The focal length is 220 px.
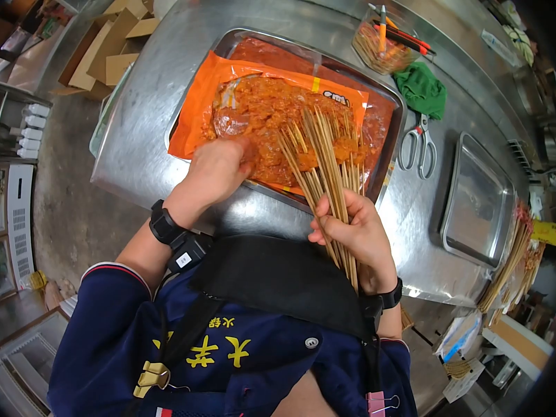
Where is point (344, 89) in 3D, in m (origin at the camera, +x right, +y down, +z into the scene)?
(0.120, -0.206, 0.321)

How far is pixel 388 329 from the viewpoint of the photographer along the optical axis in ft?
0.900

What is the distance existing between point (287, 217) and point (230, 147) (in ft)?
0.540

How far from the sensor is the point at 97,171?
0.356 meters

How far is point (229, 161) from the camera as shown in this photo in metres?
0.263

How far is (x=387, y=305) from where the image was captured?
258 mm

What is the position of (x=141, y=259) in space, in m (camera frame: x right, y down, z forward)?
(-0.188, 0.072, 0.248)

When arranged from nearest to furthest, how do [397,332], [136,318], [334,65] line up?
[136,318], [397,332], [334,65]

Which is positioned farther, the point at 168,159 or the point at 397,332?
the point at 168,159

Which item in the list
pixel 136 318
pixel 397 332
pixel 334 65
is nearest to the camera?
pixel 136 318

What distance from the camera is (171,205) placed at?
0.807 ft

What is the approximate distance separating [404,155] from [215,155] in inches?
14.48

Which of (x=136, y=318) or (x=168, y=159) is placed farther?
(x=168, y=159)

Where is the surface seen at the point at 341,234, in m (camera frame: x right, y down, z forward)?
(0.070, 0.028, 0.227)

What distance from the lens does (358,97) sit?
32.6 centimetres

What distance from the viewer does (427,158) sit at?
0.398 meters

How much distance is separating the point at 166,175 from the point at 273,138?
0.213 meters

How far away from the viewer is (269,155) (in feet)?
1.062

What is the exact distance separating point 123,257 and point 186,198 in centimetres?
14.2

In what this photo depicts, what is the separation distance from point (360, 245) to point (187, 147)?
293mm

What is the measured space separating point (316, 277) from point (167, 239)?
0.624ft

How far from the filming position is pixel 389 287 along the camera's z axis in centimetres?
24.6

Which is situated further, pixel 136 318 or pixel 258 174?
pixel 258 174
